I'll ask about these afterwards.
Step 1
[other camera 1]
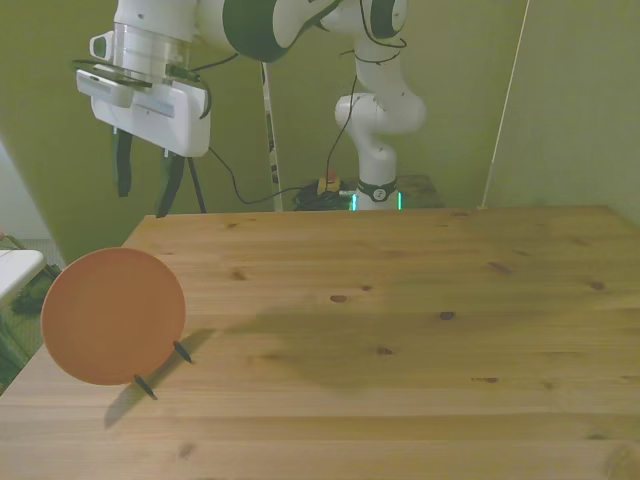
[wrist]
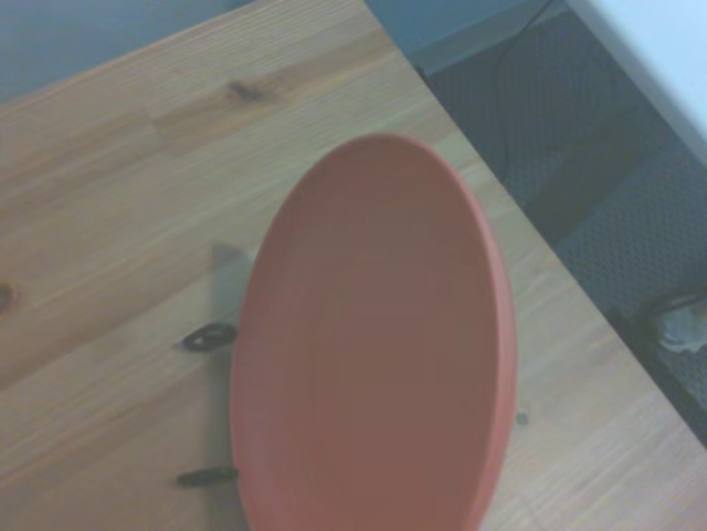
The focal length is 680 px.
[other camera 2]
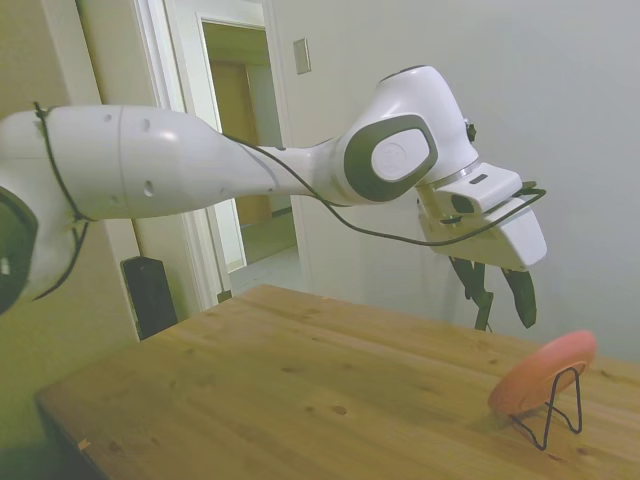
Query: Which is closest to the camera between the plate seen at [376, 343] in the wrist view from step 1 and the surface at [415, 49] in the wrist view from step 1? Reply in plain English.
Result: Going with the plate seen at [376, 343] in the wrist view from step 1.
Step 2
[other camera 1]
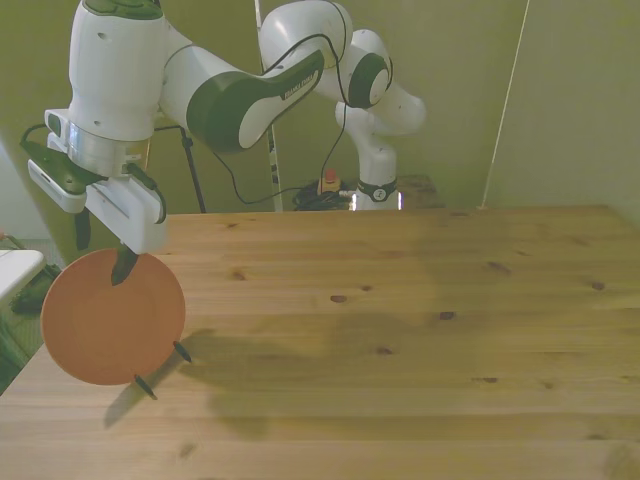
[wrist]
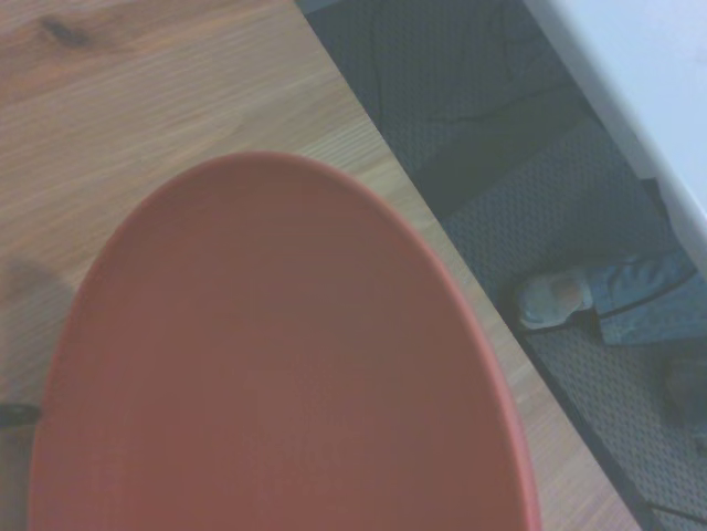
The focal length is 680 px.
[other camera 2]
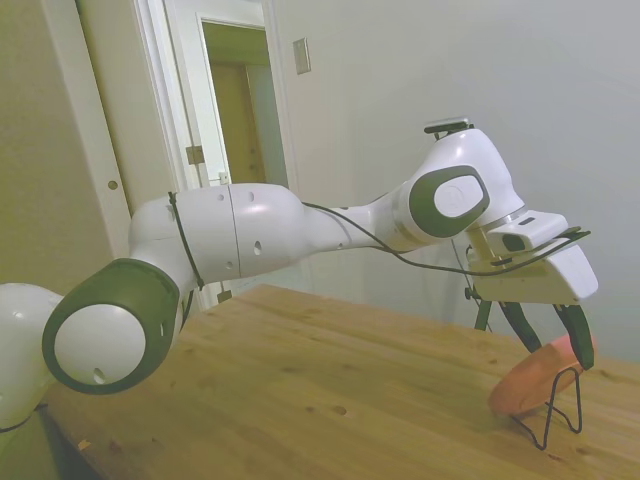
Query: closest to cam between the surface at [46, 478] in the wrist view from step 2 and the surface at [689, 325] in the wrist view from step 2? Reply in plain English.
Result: The surface at [46, 478] in the wrist view from step 2 is closest.
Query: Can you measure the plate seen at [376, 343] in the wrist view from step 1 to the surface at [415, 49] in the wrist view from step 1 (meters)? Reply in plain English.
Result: Close to 1.09m.
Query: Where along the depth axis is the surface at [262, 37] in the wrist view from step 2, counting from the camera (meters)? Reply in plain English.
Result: About 0.35m.
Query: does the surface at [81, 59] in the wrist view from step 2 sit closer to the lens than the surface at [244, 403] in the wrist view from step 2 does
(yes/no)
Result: No.
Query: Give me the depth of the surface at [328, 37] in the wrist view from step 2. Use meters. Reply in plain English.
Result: It's 1.22m away.
